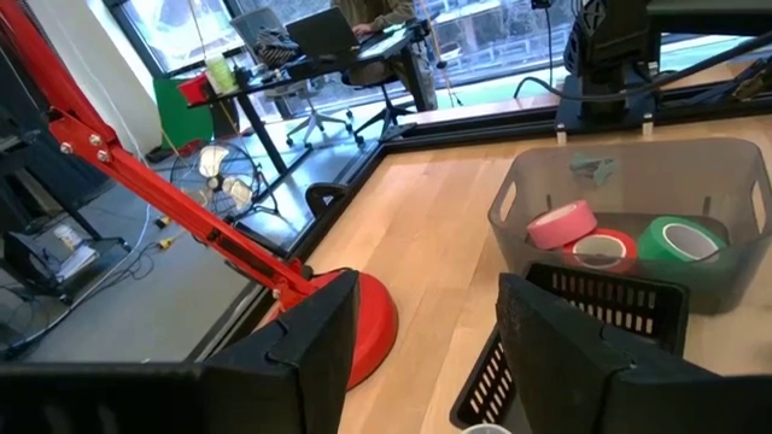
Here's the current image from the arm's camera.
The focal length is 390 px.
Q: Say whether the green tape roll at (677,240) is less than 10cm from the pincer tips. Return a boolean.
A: false
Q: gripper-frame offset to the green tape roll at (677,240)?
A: right 22.9cm, then down 7.0cm, then forward 20.1cm
